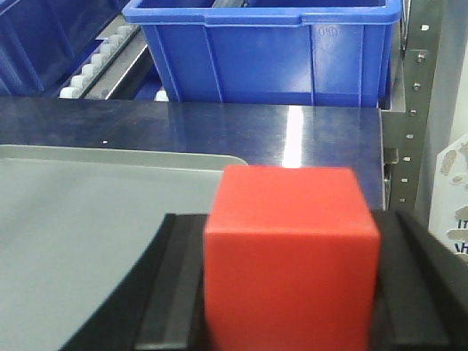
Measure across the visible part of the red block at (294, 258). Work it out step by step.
True size ≈ 3.3 cm
Endpoints: (205, 258), (377, 258)
Size in the image = 377 − 205 = 172 px
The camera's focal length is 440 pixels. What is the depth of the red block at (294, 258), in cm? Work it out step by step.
Depth = focal length × true size ÷ size in the image = 440 × 3.3 ÷ 172 = 8.4 cm
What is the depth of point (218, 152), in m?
0.530
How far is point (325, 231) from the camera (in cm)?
8.3
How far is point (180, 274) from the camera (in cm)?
8.8
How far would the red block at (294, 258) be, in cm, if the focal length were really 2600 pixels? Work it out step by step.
Depth = focal length × true size ÷ size in the image = 2600 × 3.3 ÷ 172 = 49.9 cm
